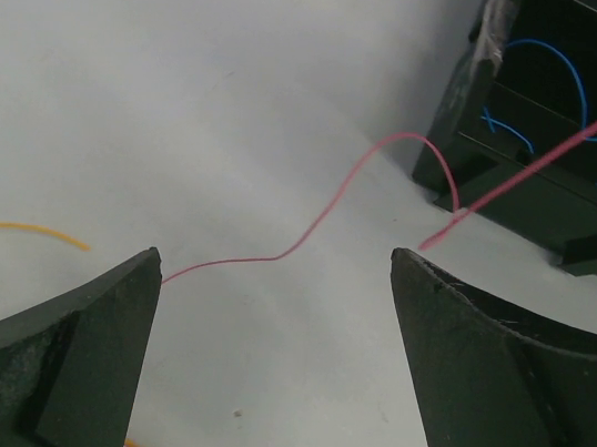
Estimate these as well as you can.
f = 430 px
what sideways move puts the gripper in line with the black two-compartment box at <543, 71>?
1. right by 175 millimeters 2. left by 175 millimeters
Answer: 1. right by 175 millimeters
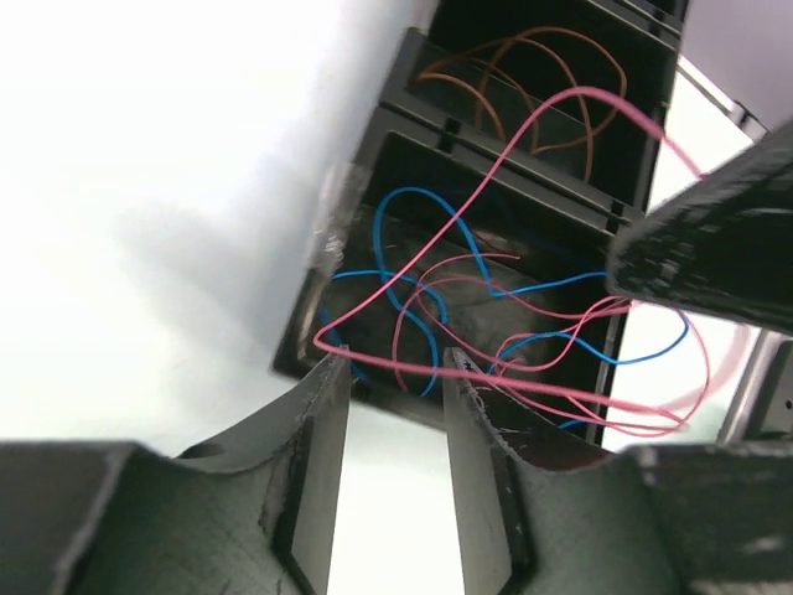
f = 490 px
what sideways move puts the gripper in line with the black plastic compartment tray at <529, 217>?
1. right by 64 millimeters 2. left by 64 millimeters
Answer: 1. right by 64 millimeters
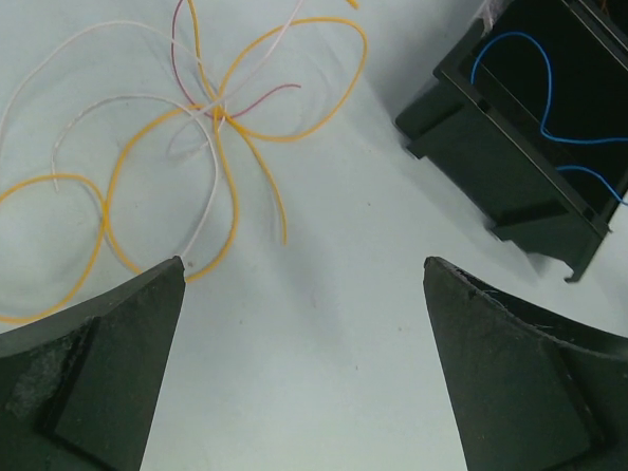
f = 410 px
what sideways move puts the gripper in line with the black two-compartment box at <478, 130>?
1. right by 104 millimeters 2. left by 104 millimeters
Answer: 1. right by 104 millimeters
